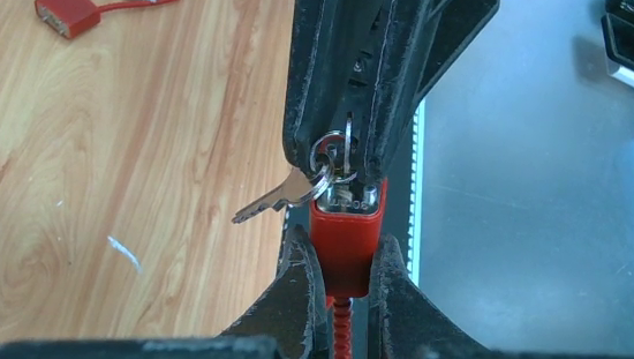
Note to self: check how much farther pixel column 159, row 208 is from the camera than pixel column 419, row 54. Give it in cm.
27.2 centimetres.
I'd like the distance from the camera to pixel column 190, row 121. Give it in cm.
41.4 centimetres.
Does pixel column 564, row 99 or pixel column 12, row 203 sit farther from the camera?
Pixel column 564, row 99.
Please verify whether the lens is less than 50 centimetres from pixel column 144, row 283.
Yes.
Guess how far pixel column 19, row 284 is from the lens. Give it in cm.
33.2 centimetres.
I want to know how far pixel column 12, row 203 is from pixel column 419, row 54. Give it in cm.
33.0 centimetres.
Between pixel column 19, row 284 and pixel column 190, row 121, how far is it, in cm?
16.6 centimetres.
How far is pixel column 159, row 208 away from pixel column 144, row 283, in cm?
5.6 centimetres.
